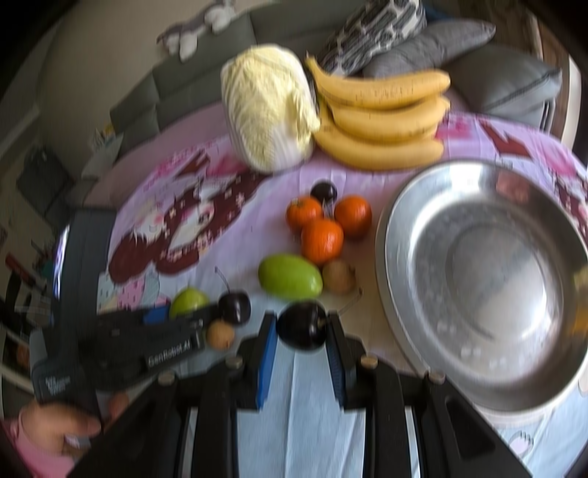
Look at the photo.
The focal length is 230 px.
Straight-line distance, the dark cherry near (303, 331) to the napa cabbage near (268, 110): 0.21 m.
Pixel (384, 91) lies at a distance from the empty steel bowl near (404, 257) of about 0.19 m.
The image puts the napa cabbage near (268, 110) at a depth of 0.20 m.
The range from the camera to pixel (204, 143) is 0.51 m.
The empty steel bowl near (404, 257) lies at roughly 0.17 m from the camera.
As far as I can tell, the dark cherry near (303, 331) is 0.11 m from the camera.
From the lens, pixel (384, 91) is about 0.19 m away.
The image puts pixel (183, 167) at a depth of 0.43 m.
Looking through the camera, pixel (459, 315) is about 0.13 m away.
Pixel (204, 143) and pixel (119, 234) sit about 0.32 m from each other.
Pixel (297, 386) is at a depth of 0.14 m.
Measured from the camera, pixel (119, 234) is 0.36 m away.
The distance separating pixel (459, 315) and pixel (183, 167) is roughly 0.54 m.
